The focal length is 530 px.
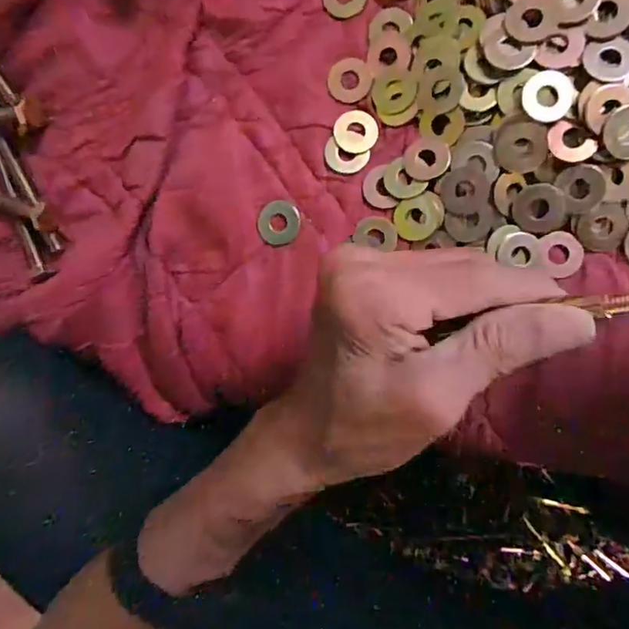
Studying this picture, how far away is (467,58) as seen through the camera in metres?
0.272

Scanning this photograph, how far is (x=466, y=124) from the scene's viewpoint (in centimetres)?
27.6

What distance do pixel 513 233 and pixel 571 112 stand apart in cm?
6.4

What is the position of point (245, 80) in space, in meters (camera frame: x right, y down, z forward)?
(-0.040, -0.137, 0.306)

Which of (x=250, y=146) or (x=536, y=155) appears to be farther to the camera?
(x=250, y=146)

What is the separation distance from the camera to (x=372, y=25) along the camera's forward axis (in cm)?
29.3

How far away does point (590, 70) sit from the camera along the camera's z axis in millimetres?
257

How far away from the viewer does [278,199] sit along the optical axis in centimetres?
30.4

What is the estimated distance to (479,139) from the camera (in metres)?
0.274

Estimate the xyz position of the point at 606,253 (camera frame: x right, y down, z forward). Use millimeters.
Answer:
(154, -32, 277)

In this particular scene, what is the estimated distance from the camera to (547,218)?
27.9cm

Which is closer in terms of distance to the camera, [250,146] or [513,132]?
[513,132]

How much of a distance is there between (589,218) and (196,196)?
0.711 feet

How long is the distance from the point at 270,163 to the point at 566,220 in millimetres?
165

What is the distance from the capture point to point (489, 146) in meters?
0.273

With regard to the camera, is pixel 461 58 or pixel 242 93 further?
pixel 242 93

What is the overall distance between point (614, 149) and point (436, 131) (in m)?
0.088

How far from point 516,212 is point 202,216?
176mm

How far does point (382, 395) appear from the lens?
0.180 metres

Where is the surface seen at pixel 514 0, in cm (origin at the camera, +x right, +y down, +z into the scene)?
(10.2, -16.0, 26.6)

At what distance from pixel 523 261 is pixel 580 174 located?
0.052m
